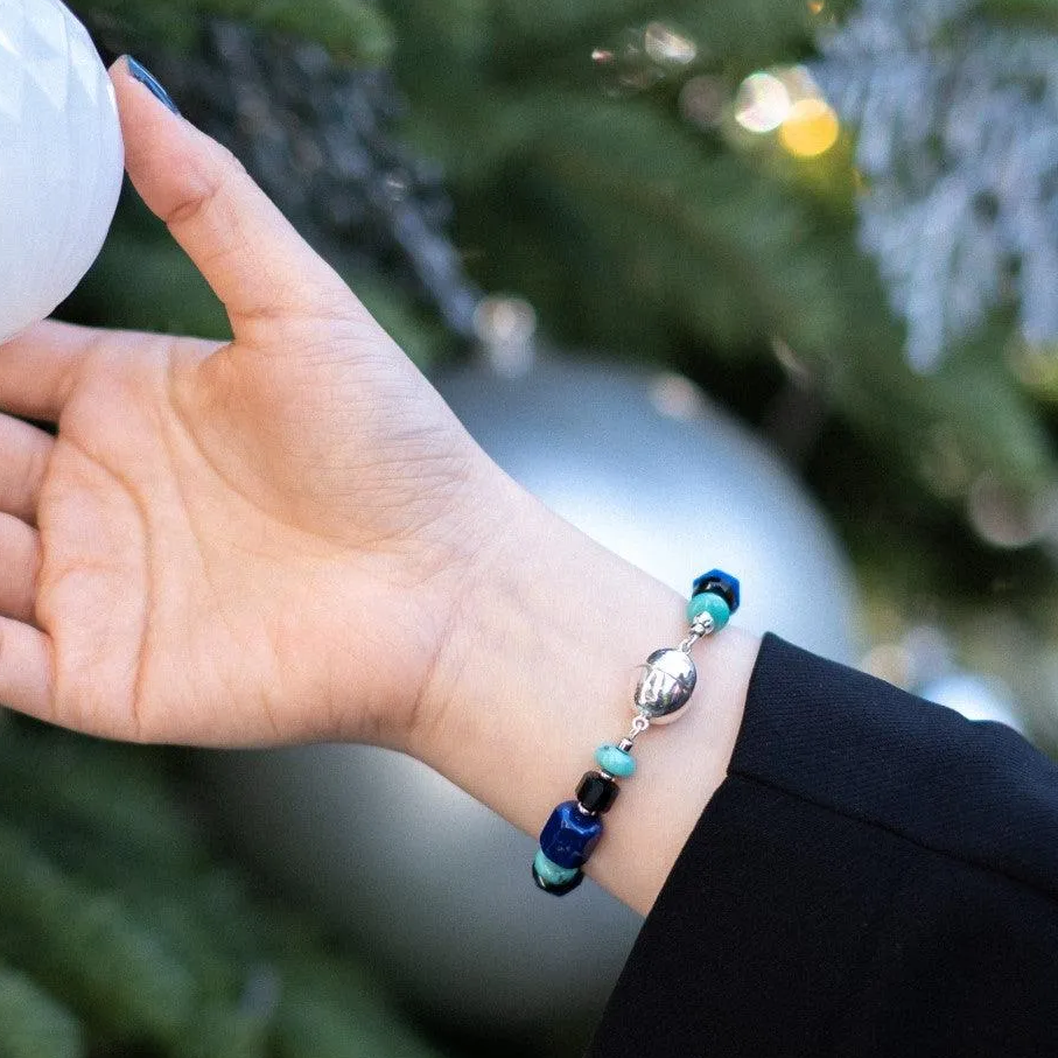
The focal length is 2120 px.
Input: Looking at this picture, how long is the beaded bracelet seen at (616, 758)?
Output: 65mm
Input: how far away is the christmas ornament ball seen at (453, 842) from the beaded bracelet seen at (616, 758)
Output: 65mm
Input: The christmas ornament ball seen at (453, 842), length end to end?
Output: 134mm
